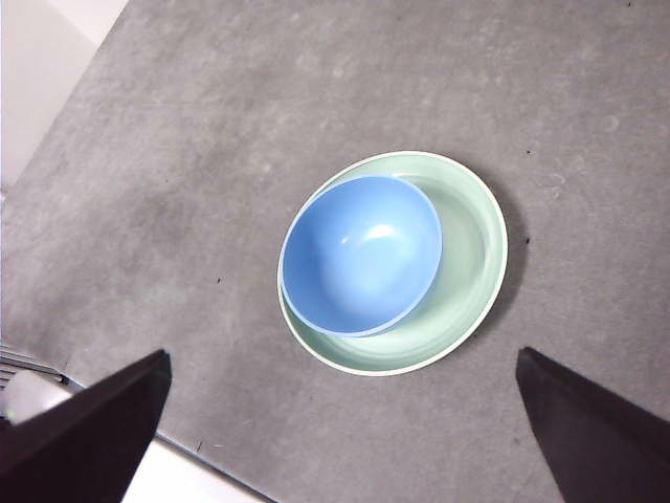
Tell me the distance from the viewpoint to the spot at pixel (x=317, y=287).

40.8 centimeters or so.

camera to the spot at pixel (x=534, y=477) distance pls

Roughly 30.6 centimeters.

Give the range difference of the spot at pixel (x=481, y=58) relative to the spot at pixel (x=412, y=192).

8.4 centimeters more distance.

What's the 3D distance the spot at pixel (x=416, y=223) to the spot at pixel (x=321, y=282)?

Around 9.7 centimeters, point to point.

